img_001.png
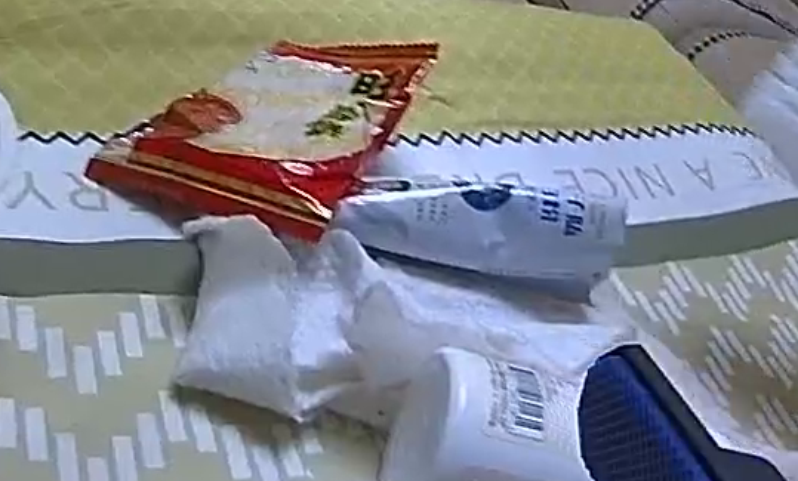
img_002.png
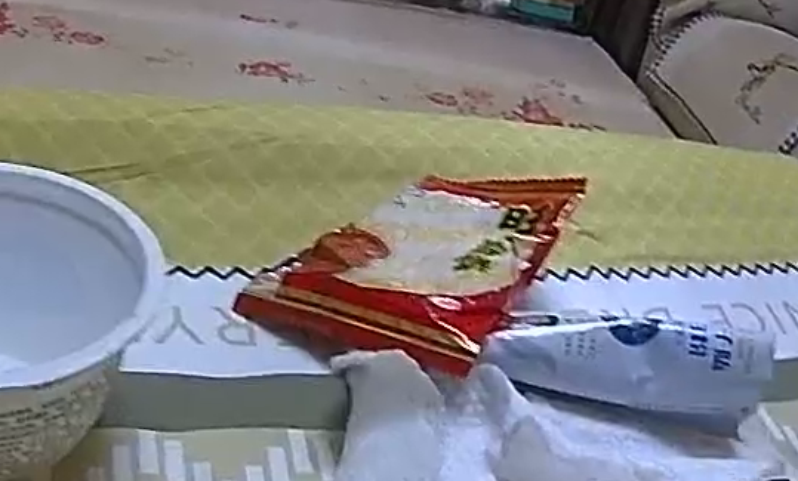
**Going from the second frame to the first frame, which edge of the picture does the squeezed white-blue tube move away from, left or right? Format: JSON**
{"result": "right"}

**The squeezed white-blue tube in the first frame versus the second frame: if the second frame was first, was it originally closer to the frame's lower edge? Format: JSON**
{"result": "yes"}

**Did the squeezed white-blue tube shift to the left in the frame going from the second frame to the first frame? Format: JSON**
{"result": "yes"}

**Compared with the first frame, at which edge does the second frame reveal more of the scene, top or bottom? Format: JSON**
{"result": "top"}

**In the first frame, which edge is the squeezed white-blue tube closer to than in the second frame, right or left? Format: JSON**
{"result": "left"}

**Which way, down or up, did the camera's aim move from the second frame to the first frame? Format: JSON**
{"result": "down"}

